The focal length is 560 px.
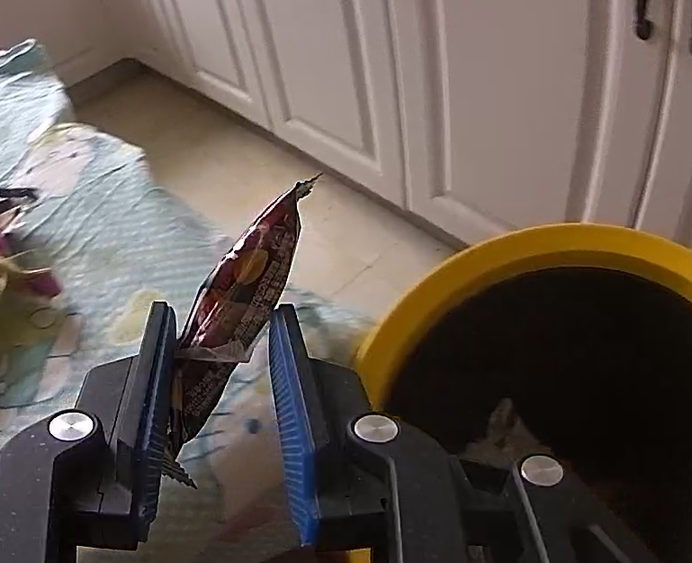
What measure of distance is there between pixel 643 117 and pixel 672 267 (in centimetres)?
27.7

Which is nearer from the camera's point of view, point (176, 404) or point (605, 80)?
point (176, 404)

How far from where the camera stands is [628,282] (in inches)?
12.94

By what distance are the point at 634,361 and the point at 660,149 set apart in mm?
279

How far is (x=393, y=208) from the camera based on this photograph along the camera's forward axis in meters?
1.118

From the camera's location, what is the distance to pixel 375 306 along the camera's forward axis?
39.21 inches

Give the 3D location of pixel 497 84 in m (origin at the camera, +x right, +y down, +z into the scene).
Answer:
(0.196, -0.232, 0.638)

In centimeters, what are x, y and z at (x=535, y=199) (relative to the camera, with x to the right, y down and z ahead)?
(26.1, -10.1, 71.7)

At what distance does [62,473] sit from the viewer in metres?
0.067

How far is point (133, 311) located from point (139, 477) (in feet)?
0.715

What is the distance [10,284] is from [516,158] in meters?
0.617

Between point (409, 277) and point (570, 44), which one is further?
point (409, 277)

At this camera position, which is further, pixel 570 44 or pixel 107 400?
pixel 570 44

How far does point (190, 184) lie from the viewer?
1.267 meters

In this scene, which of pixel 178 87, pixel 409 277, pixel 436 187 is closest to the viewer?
pixel 436 187

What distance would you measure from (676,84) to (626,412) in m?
0.310

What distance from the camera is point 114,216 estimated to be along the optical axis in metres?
0.324

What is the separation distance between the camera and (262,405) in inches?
9.32

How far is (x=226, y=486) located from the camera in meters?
0.219

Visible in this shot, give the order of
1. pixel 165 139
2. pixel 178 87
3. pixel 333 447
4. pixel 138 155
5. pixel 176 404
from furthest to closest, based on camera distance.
pixel 178 87
pixel 165 139
pixel 138 155
pixel 176 404
pixel 333 447

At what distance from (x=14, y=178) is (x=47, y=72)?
245mm

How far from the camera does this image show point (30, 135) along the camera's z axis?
40.0cm

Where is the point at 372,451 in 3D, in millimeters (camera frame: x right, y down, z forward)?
(5, 25, 80)
